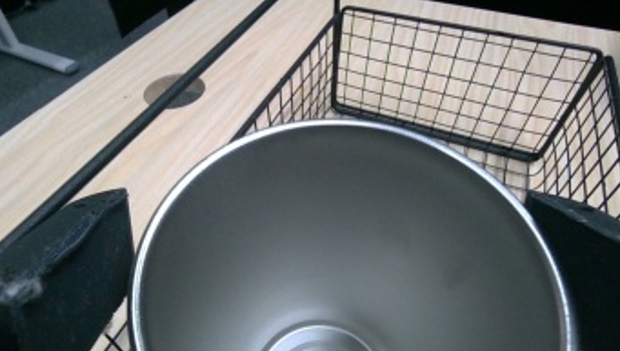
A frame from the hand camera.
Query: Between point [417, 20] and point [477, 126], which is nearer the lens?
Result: point [417, 20]
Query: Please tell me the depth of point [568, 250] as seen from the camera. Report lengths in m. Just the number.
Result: 0.077
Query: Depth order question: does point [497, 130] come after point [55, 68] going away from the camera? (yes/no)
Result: no
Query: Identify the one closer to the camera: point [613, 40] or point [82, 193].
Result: point [82, 193]
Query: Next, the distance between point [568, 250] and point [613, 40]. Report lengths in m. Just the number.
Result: 0.407
